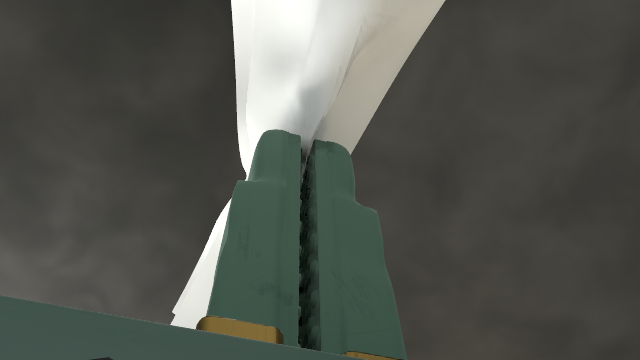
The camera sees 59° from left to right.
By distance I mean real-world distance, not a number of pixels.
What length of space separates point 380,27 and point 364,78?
0.062 ft

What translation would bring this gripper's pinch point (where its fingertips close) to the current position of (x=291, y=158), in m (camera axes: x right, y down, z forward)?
(-0.001, -0.002, -0.018)

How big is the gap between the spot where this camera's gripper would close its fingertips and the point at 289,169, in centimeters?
2.3

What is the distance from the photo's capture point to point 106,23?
21.6 centimetres

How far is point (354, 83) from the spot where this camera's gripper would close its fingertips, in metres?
0.03

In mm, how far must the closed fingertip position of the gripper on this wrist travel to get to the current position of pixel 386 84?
35

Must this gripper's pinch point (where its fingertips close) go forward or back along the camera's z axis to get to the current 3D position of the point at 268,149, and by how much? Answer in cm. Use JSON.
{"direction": "back", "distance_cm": 1.8}

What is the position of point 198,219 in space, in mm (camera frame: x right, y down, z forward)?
(-52, 17, 242)

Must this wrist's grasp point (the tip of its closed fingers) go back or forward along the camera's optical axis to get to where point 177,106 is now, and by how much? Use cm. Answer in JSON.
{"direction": "forward", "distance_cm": 7.5}

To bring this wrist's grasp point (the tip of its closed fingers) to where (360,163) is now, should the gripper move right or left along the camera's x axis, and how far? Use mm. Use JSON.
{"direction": "right", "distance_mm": 23}

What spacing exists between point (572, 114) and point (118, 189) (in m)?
0.20

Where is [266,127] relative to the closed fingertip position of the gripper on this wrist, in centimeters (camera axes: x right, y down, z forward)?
(-0.9, -1.1, 0.3)

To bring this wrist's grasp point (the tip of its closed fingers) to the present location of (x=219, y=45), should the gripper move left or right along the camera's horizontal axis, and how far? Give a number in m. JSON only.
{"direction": "left", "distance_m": 0.034}

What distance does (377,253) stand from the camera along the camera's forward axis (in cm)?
11.0

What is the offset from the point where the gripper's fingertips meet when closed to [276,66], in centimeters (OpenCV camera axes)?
(-0.6, -2.8, 0.1)

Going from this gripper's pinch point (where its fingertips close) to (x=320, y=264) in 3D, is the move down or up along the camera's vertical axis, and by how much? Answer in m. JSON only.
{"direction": "down", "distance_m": 0.019}

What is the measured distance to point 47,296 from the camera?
0.806 feet

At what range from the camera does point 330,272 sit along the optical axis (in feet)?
0.33

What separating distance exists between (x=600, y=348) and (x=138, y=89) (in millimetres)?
250

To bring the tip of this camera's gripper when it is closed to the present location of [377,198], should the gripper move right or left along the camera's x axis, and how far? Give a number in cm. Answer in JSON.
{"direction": "right", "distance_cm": 3.1}
